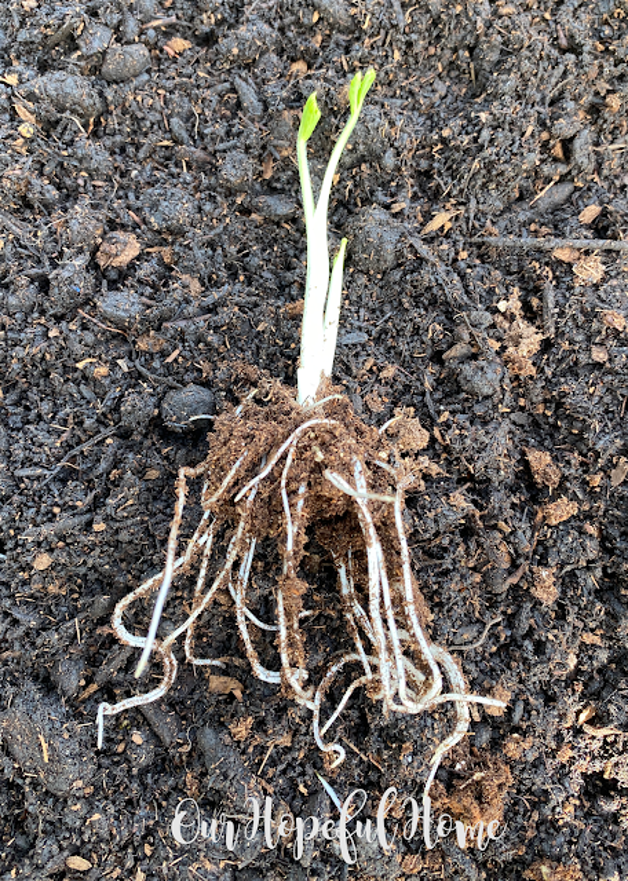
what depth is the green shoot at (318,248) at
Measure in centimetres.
14 cm
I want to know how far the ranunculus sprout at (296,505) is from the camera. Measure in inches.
5 in
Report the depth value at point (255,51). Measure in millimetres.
160 mm
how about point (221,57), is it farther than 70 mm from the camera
Yes
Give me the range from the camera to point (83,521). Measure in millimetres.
141 mm
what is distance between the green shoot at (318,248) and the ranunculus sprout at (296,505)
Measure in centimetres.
6 cm
